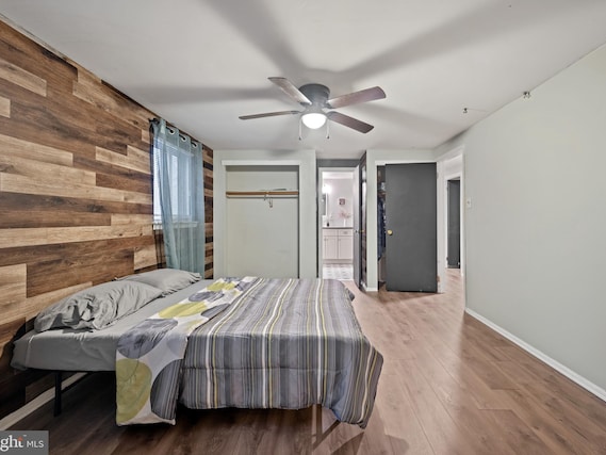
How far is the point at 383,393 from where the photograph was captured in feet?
6.15

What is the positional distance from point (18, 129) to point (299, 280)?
7.71ft

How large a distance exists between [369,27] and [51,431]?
2970 mm

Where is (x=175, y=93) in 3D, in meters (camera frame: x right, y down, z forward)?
(-1.14, -1.21, 2.53)

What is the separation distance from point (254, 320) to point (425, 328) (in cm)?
211

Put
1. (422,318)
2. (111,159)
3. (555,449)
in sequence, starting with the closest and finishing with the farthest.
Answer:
1. (555,449)
2. (111,159)
3. (422,318)

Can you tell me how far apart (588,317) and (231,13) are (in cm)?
305

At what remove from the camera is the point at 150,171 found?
287 centimetres

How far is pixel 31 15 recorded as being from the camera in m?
1.62

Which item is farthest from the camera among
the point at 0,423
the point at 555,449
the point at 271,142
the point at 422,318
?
the point at 271,142

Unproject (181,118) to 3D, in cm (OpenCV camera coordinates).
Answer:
(-136, -122, 315)

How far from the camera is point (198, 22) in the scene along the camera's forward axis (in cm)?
164

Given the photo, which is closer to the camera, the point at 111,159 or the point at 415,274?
the point at 111,159

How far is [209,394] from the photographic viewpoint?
1546mm

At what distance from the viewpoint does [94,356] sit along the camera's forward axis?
1.59 metres

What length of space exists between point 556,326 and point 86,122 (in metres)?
4.00

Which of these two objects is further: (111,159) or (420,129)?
(420,129)

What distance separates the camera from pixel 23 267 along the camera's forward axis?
1707mm

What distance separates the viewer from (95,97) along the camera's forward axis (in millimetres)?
2228

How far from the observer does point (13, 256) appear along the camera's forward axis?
1.65m

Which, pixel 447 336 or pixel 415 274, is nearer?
pixel 447 336

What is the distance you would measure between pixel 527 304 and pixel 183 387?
113 inches

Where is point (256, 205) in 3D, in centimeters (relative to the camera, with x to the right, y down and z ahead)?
(-79, -38, 473)
